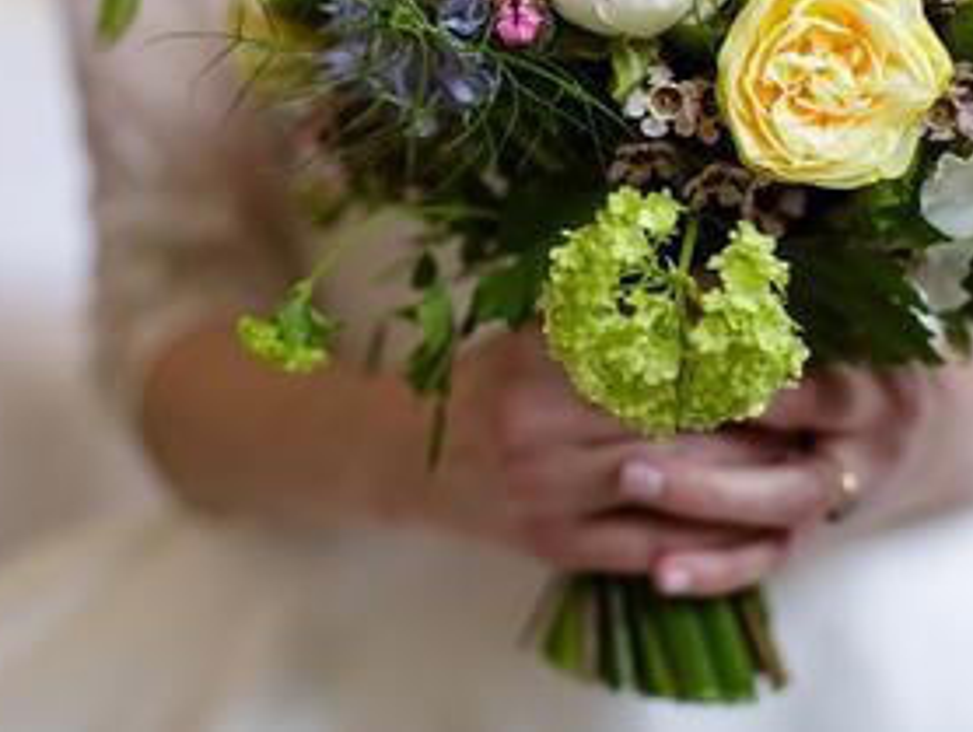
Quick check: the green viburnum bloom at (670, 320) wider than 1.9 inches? yes
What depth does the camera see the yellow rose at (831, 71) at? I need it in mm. The camera is 789 millimeters from the yellow rose at (831, 71).
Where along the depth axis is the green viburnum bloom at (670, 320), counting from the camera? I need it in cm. The camera is 78.5 centimeters from the green viburnum bloom at (670, 320).
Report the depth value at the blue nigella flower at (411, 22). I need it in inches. About 32.5 inches from the camera.
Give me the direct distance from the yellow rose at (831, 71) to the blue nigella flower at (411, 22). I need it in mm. Looks like 126 millimeters.
